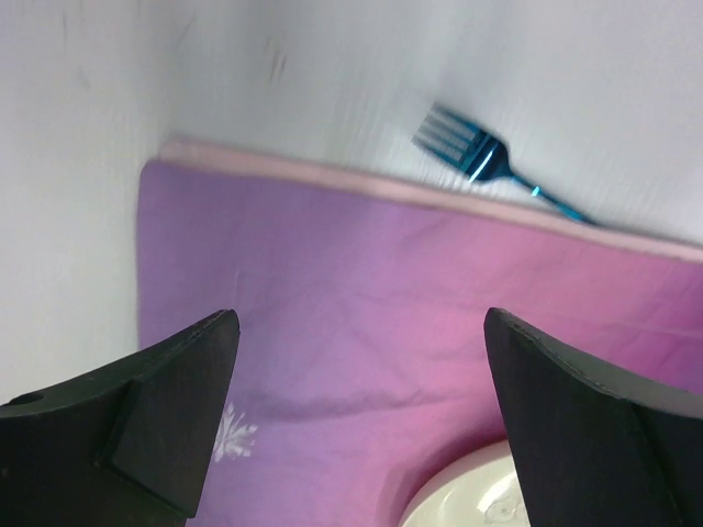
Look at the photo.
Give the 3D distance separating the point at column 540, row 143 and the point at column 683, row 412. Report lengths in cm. 17.2 centimetres
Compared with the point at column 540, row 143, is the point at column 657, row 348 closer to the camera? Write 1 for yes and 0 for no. 0
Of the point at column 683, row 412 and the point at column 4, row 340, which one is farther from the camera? The point at column 4, row 340
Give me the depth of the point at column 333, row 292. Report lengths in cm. 23.2 centimetres
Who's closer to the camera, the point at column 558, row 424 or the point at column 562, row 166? The point at column 558, row 424
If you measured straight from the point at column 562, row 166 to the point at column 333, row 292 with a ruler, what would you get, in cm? 13.4 centimetres
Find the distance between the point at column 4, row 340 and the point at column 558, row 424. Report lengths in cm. 26.9 centimetres
